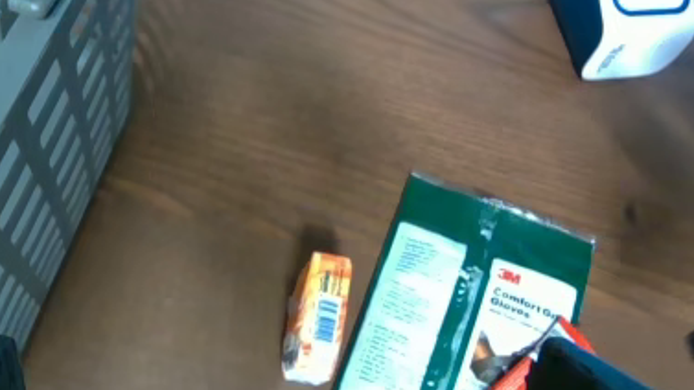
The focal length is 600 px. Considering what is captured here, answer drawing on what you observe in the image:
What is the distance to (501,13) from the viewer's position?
557 millimetres

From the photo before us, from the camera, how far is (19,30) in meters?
0.159

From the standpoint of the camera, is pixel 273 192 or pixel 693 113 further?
pixel 693 113

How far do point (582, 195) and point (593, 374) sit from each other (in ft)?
1.465

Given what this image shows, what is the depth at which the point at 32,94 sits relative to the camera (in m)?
0.171

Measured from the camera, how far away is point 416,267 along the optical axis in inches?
17.11

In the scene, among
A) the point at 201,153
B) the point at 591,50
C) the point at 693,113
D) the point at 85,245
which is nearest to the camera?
the point at 85,245

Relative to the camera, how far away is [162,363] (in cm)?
38.4

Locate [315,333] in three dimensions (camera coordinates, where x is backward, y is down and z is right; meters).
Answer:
(-0.362, 0.082, -0.020)

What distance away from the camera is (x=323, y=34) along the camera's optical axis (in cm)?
50.5

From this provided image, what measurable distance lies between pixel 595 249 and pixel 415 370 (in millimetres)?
183

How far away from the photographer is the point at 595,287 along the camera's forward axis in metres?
0.477

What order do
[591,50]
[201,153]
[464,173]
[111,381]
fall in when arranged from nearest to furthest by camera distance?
[111,381]
[201,153]
[464,173]
[591,50]

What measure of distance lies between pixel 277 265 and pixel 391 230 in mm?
89

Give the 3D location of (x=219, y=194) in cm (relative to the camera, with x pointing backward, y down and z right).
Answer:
(-43.3, -0.1, -9.4)

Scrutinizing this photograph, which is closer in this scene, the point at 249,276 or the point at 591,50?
the point at 249,276

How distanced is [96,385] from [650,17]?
50.1 cm

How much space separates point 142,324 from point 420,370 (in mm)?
185

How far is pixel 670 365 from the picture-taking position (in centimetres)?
46.9

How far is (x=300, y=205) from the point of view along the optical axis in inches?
17.51

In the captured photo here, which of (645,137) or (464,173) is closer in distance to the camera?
(464,173)

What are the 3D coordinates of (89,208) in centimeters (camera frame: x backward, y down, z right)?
(-40.6, 1.0, -18.3)

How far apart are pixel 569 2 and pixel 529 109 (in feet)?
0.349
